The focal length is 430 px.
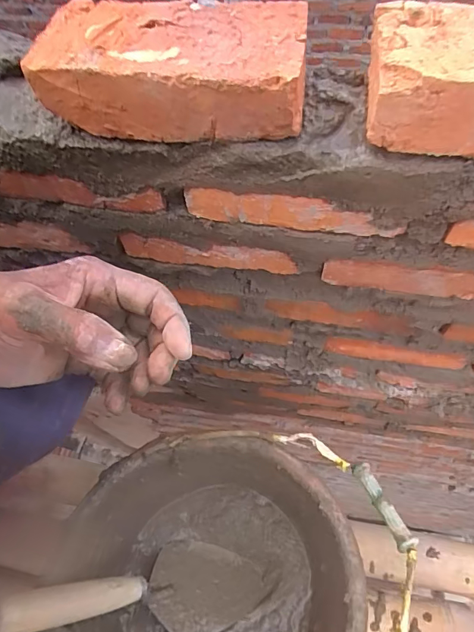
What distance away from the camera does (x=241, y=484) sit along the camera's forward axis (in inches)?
20.88

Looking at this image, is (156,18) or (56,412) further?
(56,412)

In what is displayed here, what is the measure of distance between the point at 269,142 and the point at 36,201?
0.20 m

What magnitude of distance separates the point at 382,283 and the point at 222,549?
0.37m

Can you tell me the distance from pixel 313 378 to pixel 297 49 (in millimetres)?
429

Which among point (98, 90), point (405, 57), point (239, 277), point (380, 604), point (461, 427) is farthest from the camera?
point (461, 427)

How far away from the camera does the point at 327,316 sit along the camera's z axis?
422 millimetres

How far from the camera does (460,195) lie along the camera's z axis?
9.97 inches

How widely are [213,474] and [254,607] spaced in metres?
0.14

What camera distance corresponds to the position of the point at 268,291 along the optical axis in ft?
1.32

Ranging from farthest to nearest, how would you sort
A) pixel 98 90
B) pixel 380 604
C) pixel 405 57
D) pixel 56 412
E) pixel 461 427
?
1. pixel 461 427
2. pixel 380 604
3. pixel 56 412
4. pixel 98 90
5. pixel 405 57

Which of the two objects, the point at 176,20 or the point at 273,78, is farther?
the point at 176,20

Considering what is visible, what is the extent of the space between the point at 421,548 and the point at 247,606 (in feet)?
0.78

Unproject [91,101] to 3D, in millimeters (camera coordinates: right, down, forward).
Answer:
(-83, -122, 243)

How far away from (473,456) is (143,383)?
0.76m

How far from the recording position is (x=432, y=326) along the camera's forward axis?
39.7 cm

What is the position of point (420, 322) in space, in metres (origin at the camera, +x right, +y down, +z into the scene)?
(0.172, 0.006, 0.396)

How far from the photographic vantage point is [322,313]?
41.8cm

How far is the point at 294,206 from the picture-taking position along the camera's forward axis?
0.29 metres

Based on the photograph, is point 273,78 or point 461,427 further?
point 461,427

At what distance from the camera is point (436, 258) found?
31.1cm

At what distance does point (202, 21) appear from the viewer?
248mm

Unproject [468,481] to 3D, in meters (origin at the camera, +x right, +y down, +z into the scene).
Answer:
(0.597, 0.426, 1.101)
